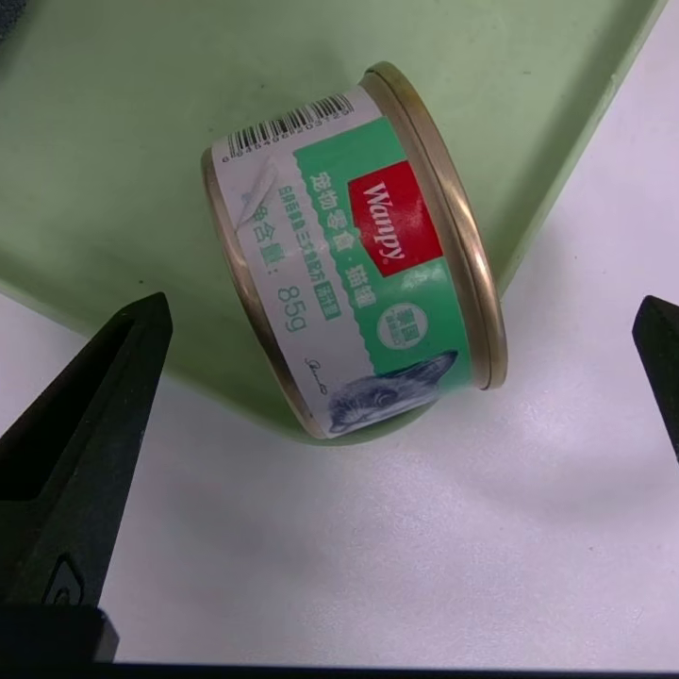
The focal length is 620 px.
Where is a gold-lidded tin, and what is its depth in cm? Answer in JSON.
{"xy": [331, 180], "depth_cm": 9.6}
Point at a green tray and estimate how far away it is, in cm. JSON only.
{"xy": [42, 191], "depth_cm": 15.0}
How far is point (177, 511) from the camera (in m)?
0.160
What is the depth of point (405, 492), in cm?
16.8
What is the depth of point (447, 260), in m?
0.097
